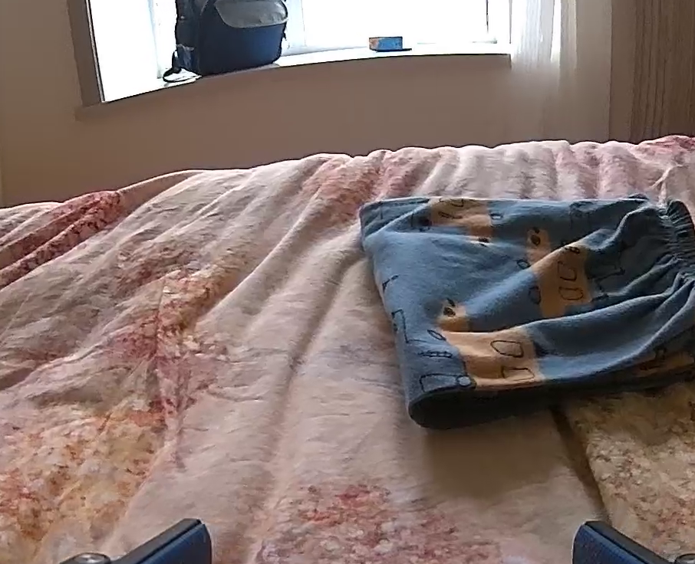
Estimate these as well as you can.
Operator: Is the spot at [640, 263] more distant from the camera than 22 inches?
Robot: No.
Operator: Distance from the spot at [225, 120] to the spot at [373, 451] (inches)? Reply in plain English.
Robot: Taking depth into account, the spot at [373, 451] and the spot at [225, 120] are 62.3 inches apart.
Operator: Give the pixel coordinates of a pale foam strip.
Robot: I don't see a pale foam strip.
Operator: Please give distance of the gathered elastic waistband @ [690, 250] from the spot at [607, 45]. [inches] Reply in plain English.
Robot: The actual distance between the gathered elastic waistband @ [690, 250] and the spot at [607, 45] is close to 56.3 inches.
